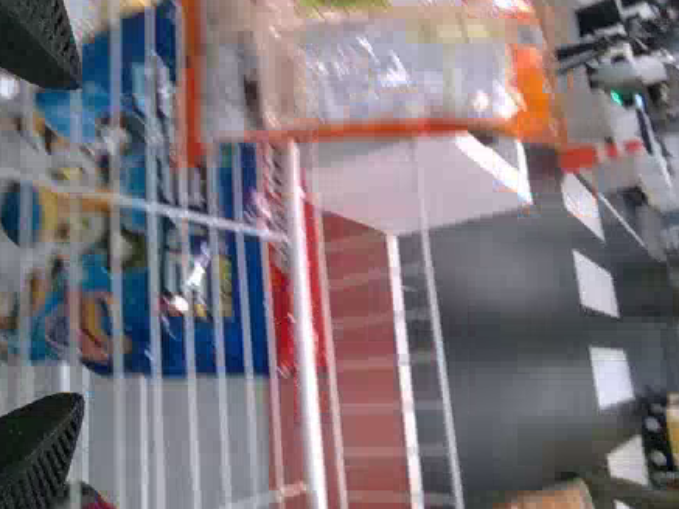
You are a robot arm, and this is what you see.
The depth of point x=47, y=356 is 42 cm.
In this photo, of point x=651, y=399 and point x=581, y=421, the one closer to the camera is point x=581, y=421.
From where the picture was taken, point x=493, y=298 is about 370 cm away.
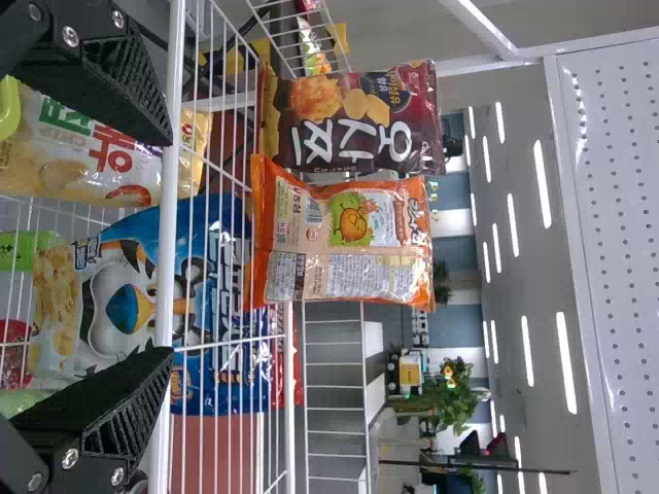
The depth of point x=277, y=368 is 53 cm.
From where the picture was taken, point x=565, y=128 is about 48 cm away.
